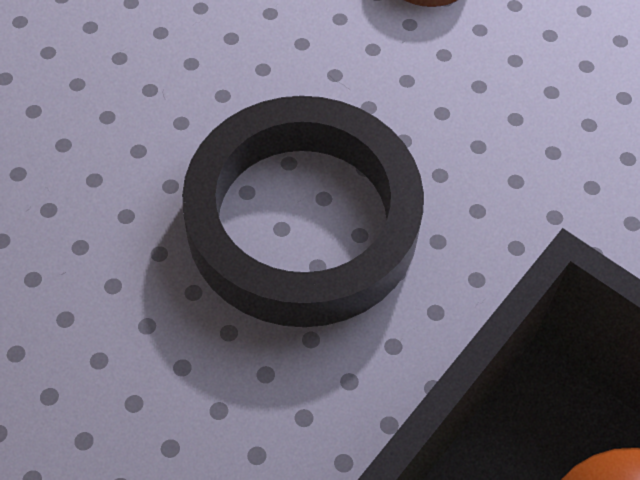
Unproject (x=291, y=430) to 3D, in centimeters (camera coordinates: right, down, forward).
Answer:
(-1.2, 7.8, 45.9)

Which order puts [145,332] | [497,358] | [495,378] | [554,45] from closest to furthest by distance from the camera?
[497,358] < [495,378] < [145,332] < [554,45]

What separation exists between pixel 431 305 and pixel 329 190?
0.239 ft

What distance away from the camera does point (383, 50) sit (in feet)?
1.821

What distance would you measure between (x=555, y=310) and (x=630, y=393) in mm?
47

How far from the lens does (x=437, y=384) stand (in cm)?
39.0

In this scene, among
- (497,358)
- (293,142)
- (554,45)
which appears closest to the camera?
(497,358)

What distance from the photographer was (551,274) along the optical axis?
412 mm

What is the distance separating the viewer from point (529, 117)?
1.764 feet

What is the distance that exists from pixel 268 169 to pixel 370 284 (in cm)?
8.7

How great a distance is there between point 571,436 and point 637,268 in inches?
3.48

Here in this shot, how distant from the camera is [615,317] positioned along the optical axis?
0.422 metres

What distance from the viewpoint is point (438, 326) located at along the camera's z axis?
48.3cm

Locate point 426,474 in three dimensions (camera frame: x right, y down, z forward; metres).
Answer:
(0.042, 0.093, 0.445)

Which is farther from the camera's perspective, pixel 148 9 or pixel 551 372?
pixel 148 9

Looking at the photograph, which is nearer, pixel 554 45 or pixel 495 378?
pixel 495 378

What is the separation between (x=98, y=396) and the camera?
0.464 m

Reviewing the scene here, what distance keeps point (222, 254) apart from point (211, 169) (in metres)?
0.043

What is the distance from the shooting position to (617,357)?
44.2 cm

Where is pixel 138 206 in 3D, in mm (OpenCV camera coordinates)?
(-82, -15, 508)

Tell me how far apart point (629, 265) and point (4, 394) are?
0.276m

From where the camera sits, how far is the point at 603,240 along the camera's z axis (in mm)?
506

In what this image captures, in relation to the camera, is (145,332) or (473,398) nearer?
(473,398)
